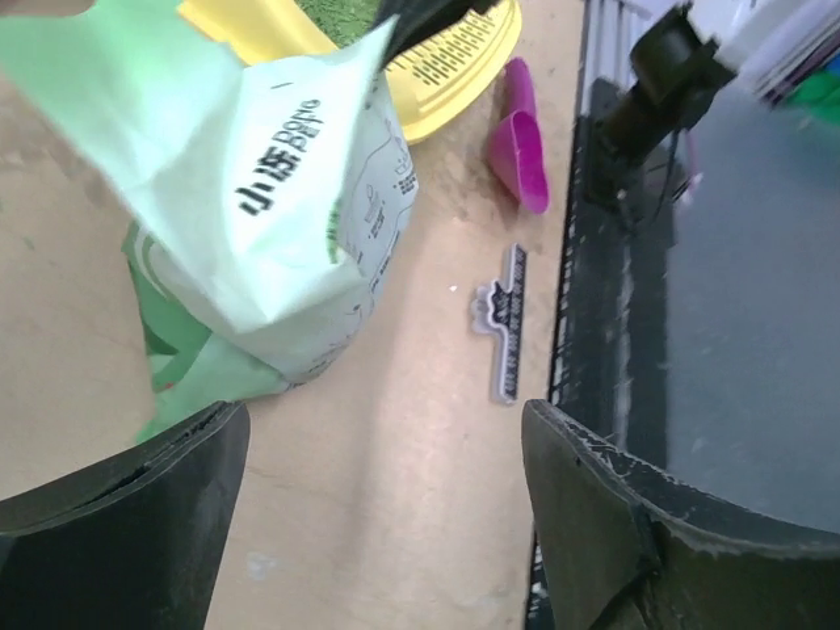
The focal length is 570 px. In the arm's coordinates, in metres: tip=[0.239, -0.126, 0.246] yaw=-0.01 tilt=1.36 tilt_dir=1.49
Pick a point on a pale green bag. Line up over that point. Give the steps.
Pale green bag: pixel (251, 158)
Where the gripper would land: (272, 541)
Gap right in the image ≈ -0.045 m
Gap up in the image ≈ 0.101 m
Image right, in the arm's axes = (cos(yaw), sin(yaw)) = (cos(-0.01), sin(-0.01)) = (1.000, -0.010)
Image up, in the arm's axes = (-sin(yaw), cos(yaw)) = (0.010, 1.000)
Move = gap right × image right + gap up × image up = -0.045 × (1.000, -0.010) + 0.101 × (0.010, 1.000) = (-0.044, 0.101) m
New position = tip + move = (0.239, -0.126) + (-0.044, 0.101) = (0.195, -0.025) m
Distance to move = √((-0.044)² + 0.101²) = 0.110 m
Already lined up (within 0.02 m)? 0.110 ≥ 0.02, so no
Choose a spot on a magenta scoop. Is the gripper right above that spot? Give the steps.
Magenta scoop: pixel (513, 138)
Where the gripper would land: (272, 541)
Gap right in the image ≈ 0.161 m
Gap up in the image ≈ 0.332 m
Image right, in the arm's axes = (cos(yaw), sin(yaw)) = (cos(-0.01), sin(-0.01)) = (1.000, -0.010)
Image up, in the arm's axes = (-sin(yaw), cos(yaw)) = (0.010, 1.000)
Move = gap right × image right + gap up × image up = 0.161 × (1.000, -0.010) + 0.332 × (0.010, 1.000) = (0.164, 0.330) m
New position = tip + move = (0.239, -0.126) + (0.164, 0.330) = (0.403, 0.204) m
Distance to move = √(0.164² + 0.330²) = 0.369 m
Lined up (within 0.02 m)? 0.369 ≥ 0.02, so no
